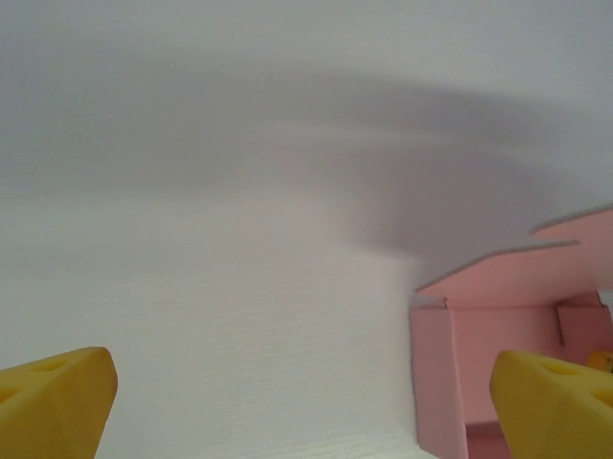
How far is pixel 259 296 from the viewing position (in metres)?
0.264

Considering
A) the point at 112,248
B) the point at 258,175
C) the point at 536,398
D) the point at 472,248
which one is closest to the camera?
the point at 536,398

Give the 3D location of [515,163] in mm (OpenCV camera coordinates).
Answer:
(206, -65, 361)

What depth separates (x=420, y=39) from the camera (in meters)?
0.355

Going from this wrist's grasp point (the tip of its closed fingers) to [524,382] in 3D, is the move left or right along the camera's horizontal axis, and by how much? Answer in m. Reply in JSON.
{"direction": "right", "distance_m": 0.047}

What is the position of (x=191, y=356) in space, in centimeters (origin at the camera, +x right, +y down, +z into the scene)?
(-7.3, 8.3, 24.4)

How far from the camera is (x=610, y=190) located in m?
0.394

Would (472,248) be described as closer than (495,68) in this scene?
Yes

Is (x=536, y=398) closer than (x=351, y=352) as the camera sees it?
Yes

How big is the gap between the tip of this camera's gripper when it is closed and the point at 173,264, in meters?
0.182

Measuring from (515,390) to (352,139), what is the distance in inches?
9.98

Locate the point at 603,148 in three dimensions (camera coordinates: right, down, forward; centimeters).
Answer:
(32.6, -8.8, 40.3)

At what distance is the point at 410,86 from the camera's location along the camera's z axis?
13.41 inches

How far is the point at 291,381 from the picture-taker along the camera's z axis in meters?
0.260

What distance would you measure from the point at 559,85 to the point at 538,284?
0.883 feet

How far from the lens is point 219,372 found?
24.7 cm

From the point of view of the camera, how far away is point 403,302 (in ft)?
0.973

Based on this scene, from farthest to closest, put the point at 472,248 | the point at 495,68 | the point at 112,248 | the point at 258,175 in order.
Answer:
the point at 495,68, the point at 472,248, the point at 258,175, the point at 112,248

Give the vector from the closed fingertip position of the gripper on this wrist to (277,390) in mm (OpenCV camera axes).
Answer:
(-20, 76, 163)

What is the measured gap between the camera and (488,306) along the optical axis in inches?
12.17

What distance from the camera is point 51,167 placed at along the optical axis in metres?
0.241

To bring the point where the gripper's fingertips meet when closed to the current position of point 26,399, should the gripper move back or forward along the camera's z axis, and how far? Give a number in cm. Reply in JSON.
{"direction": "back", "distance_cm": 2.7}

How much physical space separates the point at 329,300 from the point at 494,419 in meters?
0.168

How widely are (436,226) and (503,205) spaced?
80 mm

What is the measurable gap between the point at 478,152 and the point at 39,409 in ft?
1.206

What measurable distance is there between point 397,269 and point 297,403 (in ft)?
0.413
